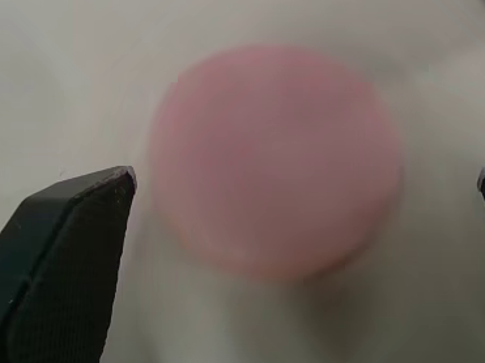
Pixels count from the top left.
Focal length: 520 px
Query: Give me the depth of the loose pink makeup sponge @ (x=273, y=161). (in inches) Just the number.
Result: 4.2
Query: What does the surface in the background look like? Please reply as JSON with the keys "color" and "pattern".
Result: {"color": "pale grayish white", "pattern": "plain"}
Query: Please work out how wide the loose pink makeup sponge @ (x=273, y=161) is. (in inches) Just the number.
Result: 2.1
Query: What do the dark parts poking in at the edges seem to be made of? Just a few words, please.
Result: Black plastic or rubber
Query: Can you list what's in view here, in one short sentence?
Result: A blurry, round pink object is in view over a pale surface, with black gripper fingers at the left and right edges.
